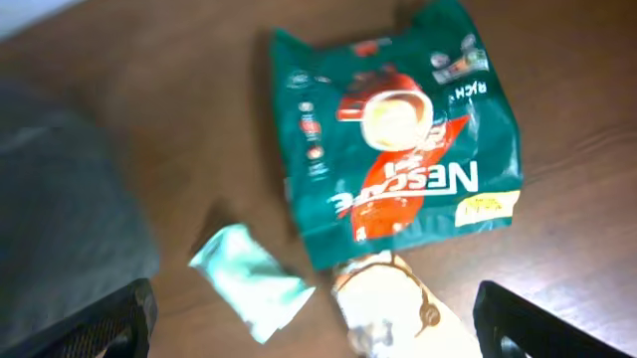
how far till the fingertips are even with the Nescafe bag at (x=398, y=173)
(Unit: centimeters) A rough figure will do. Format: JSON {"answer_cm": 18}
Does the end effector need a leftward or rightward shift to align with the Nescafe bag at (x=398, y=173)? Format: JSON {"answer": "right"}
